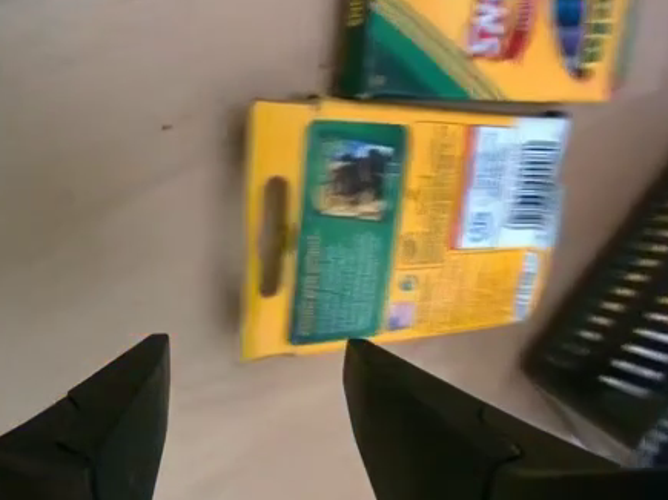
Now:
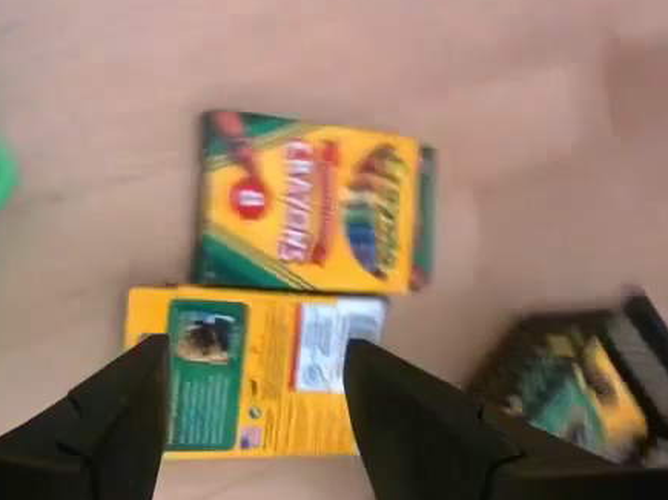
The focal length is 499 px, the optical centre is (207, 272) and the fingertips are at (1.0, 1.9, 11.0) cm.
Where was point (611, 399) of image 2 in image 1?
out of view
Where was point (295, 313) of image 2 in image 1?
[466, 140]
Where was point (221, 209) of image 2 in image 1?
out of view
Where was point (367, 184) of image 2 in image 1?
out of view
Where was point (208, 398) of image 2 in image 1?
[353, 267]
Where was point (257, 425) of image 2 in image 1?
[410, 299]
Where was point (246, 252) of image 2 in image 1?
[426, 41]
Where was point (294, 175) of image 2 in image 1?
out of view
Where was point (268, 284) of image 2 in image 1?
[446, 93]
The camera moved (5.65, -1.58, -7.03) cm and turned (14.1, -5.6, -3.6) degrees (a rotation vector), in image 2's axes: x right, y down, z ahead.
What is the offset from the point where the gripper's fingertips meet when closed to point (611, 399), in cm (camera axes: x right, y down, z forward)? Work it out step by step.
Match in image 1: out of view, so can't triangulate
Depth by eye ≈ 26.8 cm
Right of the camera ≈ 22.1 cm
Down from the camera ≈ 6.9 cm
From the fingertips = (right, down, depth) − fingertips = (22.1, 6.9, 26.8) − (1.0, 1.9, 11.0) = (21.1, 5.0, 15.8) cm
Would the fingertips close on that exact spot? no
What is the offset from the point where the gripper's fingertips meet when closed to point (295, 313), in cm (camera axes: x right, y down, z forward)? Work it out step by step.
Match in image 1: (466, 140)
Lens distortion: small
Without the rotation = (466, 140) rotated by (-14.1, 5.6, 3.6) degrees = (526, 280)
Parallax in x = 526 − 295 = 231 px
Pixels from centre = 526 − 207 = 319 px
Depth = (focal length × move right − pixels from centre × move ahead) ÷ parallax = (499 × 5.65 − 319 × (-7.03)) ÷ 231 = (2819.35 − (-2242.57)) ÷ 231 = 5061.92 ÷ 231 = 21.9 cm
Right of the camera = (x − centre x) × depth ÷ focal length = (295 − 207) × 21.9 ÷ 499 = 3.9 cm
Down from the camera = (y − centre y) × depth ÷ focal length = (313 − 272) × 21.9 ÷ 499 = 1.8 cm
From the fingertips = (right, down, depth) − fingertips = (3.9, 1.8, 21.9) − (1.0, 1.9, 11.0) = (2.9, -0.1, 10.9) cm
Would the fingertips close on that exact spot? no
